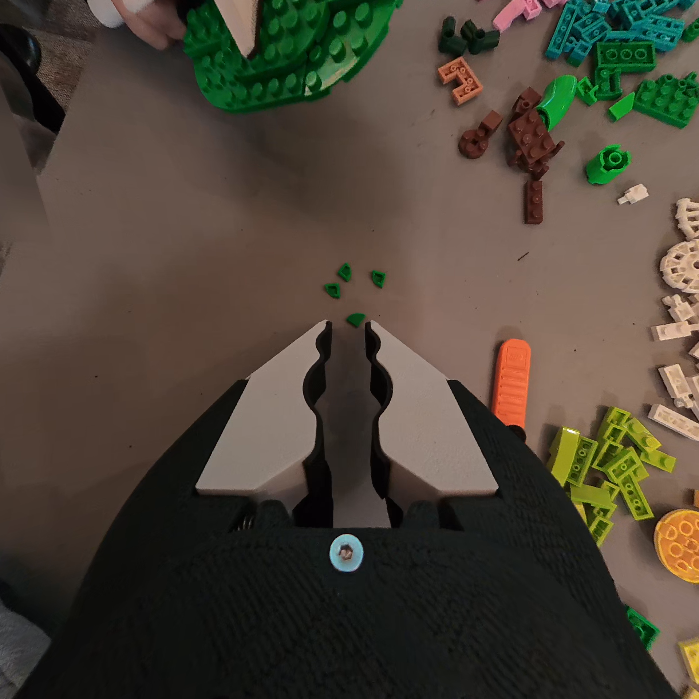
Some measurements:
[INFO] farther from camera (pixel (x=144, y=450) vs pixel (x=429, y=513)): pixel (x=144, y=450)
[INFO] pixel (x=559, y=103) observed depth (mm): 157
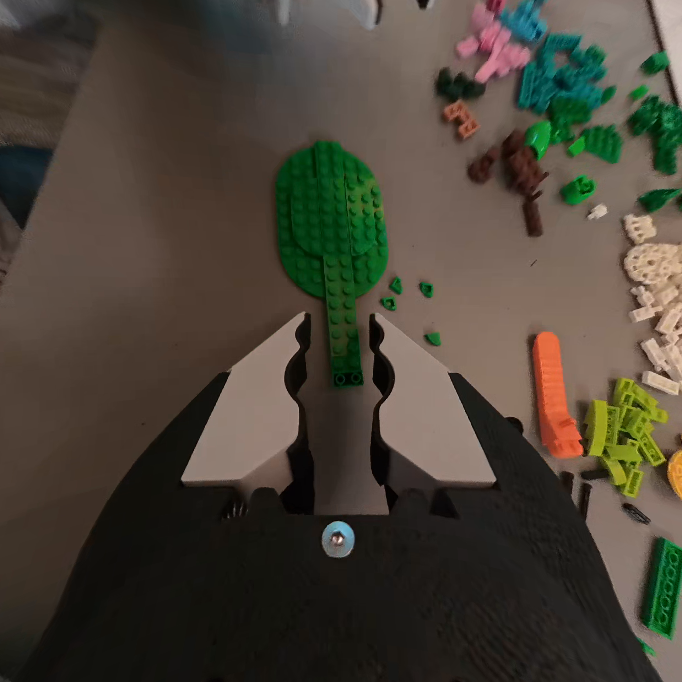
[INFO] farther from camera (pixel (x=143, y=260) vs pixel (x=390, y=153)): pixel (x=390, y=153)
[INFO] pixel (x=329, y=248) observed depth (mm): 159
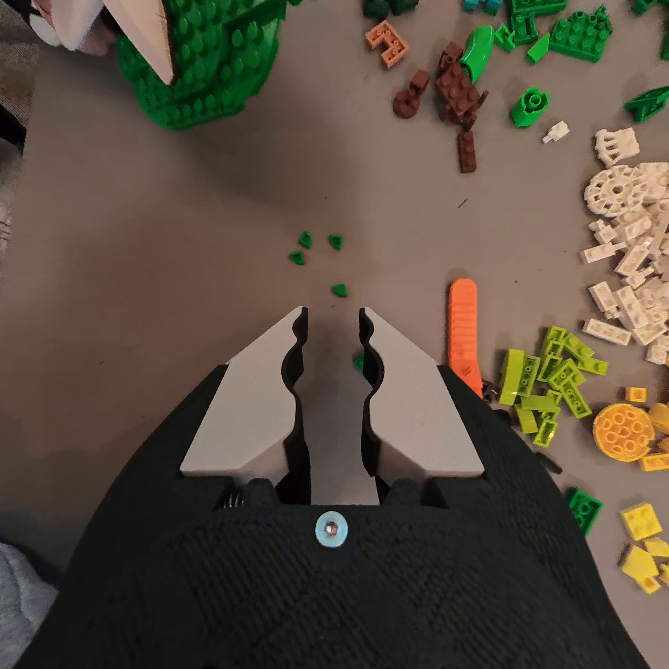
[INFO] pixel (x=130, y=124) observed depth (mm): 183
